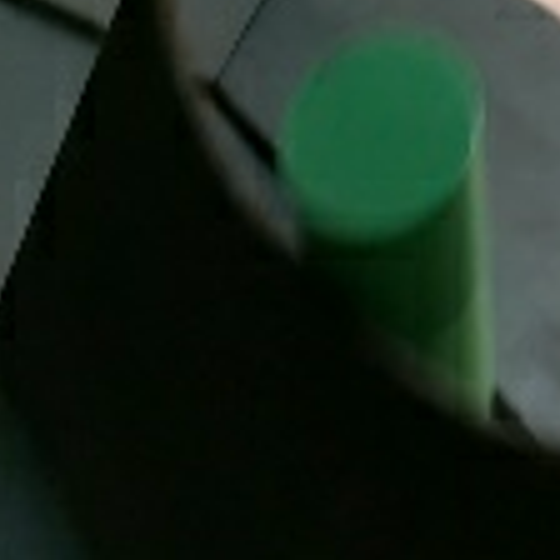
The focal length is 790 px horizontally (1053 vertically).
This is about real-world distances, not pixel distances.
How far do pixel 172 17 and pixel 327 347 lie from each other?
0.063 metres

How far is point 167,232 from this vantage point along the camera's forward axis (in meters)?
0.146

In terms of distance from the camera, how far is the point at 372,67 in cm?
13.0

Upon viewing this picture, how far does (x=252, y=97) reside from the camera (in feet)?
1.502

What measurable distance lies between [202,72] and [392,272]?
0.357m

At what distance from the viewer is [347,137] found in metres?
0.124

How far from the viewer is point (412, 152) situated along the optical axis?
0.392 ft

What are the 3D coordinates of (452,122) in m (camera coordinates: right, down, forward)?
(0.027, -0.019, 0.120)

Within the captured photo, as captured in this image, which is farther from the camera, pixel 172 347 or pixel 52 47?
pixel 52 47

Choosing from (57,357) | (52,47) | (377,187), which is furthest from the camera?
(52,47)

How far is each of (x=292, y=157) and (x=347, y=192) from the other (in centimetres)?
1.1

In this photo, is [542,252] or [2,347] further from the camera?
[542,252]

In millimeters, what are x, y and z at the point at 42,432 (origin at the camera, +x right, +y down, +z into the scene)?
(-46, 22, 163)

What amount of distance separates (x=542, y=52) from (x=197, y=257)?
37.4cm

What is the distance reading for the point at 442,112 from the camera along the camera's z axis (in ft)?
0.398

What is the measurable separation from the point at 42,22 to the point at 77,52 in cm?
2.1

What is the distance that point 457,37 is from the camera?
469 millimetres

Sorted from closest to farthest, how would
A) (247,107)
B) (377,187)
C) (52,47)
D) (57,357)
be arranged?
(377,187), (57,357), (52,47), (247,107)

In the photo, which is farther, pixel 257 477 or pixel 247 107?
pixel 247 107

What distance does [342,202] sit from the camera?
0.118 meters

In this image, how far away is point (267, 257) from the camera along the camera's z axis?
0.131m

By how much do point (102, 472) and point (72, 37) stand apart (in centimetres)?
27.9

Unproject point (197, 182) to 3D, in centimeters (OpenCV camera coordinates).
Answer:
(-1.4, -1.3, 14.2)
